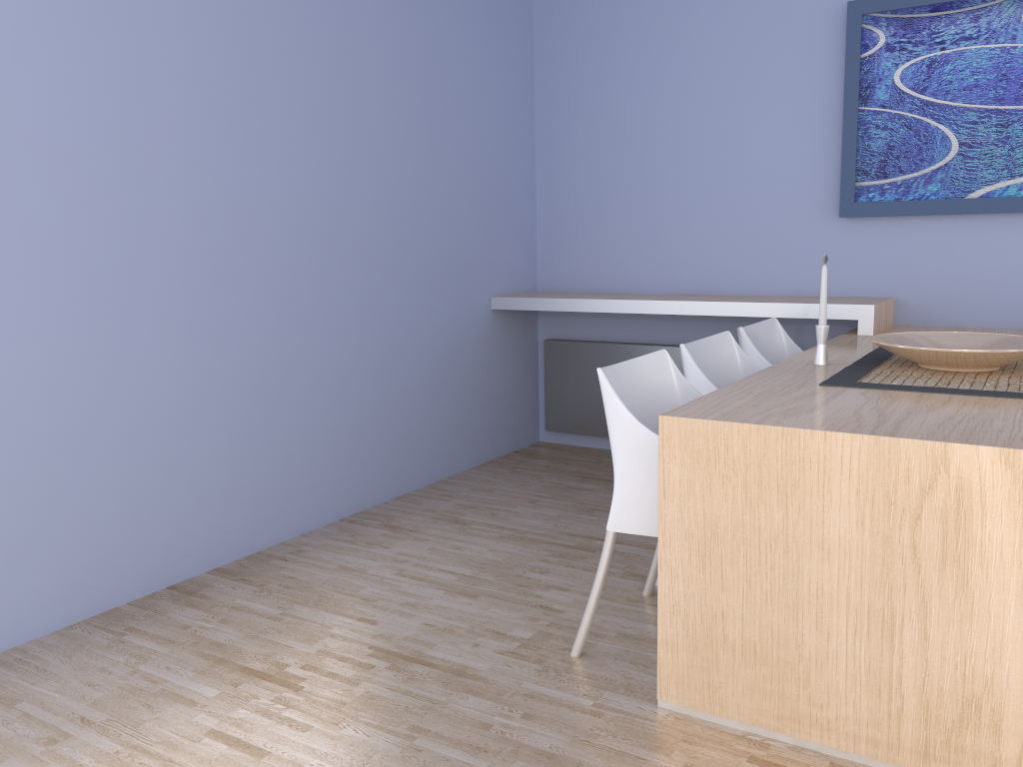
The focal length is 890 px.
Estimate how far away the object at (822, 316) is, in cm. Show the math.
Edge pixels: (825, 252), (821, 366)
True size ≈ 35.1 cm
Size in pixels = √((825 - 821)² + (366 - 252)²) = 114 px
Distance from the camera = focal length × true size / size in pixels = 890 × 35.1 / 114 = 274.0 cm
